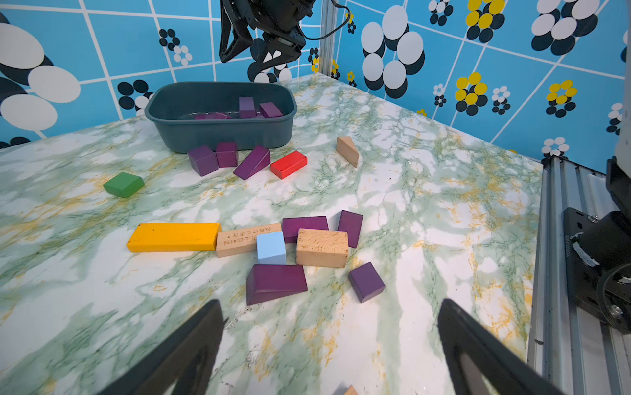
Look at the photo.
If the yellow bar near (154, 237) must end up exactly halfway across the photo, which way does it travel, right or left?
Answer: right
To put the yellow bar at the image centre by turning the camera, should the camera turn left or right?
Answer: left
